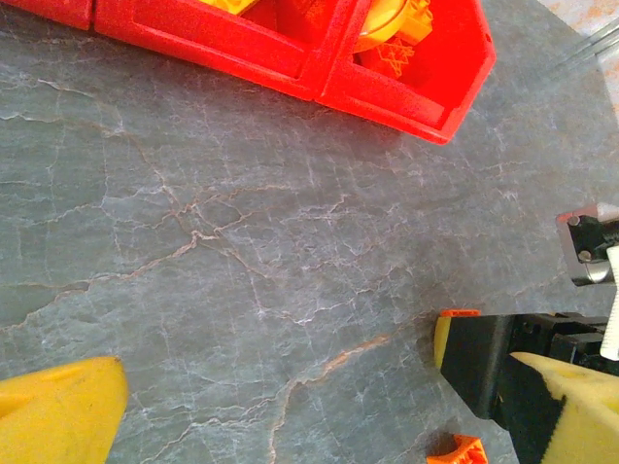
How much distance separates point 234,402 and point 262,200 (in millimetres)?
110

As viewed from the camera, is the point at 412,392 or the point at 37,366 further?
the point at 412,392

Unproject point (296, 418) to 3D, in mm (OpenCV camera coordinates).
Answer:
(-7, 98, 199)

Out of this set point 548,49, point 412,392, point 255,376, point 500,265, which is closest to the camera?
point 255,376

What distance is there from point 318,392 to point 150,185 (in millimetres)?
143

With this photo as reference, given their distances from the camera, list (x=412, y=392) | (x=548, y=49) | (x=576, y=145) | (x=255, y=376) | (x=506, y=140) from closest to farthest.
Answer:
(x=255, y=376) < (x=412, y=392) < (x=506, y=140) < (x=576, y=145) < (x=548, y=49)

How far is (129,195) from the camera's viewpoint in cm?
18.7

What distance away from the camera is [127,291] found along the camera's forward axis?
0.17 metres

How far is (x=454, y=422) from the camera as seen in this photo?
255 mm

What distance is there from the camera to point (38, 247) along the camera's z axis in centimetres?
16.1

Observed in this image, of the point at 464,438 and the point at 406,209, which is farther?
the point at 406,209

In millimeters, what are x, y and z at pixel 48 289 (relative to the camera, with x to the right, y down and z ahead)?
(-111, 24, 159)

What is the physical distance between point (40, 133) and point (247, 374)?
151mm

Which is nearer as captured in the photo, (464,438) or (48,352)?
(48,352)

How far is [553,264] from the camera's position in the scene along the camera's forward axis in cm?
38.4

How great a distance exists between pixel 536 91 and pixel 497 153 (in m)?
0.17

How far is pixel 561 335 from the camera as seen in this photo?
0.601ft

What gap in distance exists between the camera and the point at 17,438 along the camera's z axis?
6.2 cm

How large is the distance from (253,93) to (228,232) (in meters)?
0.10

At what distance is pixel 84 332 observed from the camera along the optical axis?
0.16m

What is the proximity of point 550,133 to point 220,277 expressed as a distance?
46.3 centimetres

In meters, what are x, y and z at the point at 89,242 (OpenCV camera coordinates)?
(-0.100, 0.005, 0.172)

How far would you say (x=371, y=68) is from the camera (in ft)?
0.97
